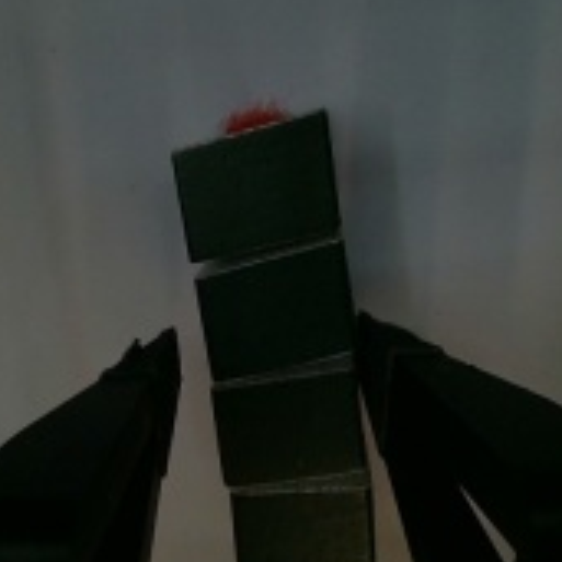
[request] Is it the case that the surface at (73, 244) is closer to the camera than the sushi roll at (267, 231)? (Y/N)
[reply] N
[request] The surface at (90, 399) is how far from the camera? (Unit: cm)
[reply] Somewhere near 9.9 centimeters.
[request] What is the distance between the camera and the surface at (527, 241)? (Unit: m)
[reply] Maybe 0.140 meters.
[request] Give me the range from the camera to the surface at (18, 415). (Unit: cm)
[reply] Roughly 16.1 centimeters from the viewpoint.
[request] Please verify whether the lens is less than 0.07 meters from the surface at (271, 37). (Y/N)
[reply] N
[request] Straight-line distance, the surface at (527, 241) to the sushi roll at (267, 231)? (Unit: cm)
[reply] About 7.1 centimeters.
